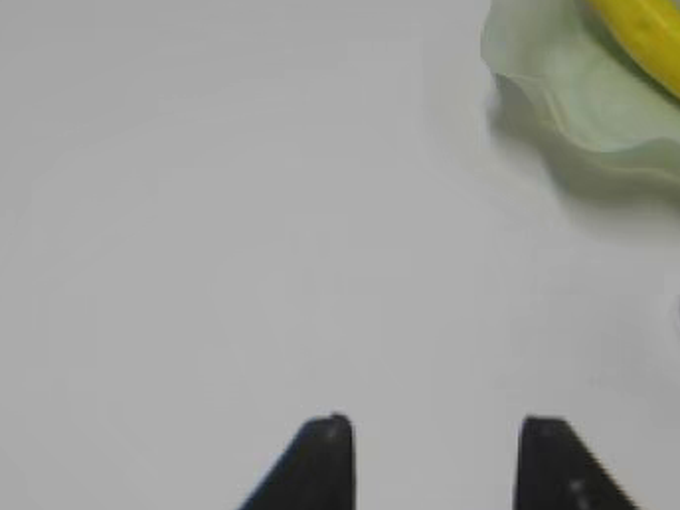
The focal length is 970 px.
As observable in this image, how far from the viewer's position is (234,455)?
0.40m

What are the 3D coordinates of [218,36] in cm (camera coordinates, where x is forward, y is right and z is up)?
(59.7, -7.4, 13.3)

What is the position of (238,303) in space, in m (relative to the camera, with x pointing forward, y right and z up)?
(0.456, -0.047, -0.022)

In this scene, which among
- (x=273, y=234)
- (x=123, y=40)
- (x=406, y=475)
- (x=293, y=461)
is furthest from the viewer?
(x=123, y=40)

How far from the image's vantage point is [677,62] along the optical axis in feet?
1.67

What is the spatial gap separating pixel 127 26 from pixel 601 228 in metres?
0.32

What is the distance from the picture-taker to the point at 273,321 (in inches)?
17.63

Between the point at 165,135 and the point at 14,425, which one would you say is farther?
the point at 165,135

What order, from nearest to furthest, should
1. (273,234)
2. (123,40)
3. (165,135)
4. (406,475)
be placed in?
(406,475) < (273,234) < (165,135) < (123,40)

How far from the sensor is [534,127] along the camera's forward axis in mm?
524

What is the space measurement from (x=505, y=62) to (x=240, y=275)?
0.18 m

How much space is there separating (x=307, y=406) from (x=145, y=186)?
0.537ft

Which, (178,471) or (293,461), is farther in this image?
(178,471)

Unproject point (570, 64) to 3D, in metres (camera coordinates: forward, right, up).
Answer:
(0.555, 0.134, 0.111)

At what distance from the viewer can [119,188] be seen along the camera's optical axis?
20.18 inches

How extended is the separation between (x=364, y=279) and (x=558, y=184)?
0.12m

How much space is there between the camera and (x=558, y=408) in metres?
0.41

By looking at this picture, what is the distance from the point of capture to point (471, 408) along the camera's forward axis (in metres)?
0.41

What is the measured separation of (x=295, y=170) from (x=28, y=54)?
19.6cm

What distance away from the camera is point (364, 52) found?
1.897 ft

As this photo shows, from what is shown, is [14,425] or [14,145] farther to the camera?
[14,145]

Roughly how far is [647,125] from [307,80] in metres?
0.19

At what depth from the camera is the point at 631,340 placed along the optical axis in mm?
426
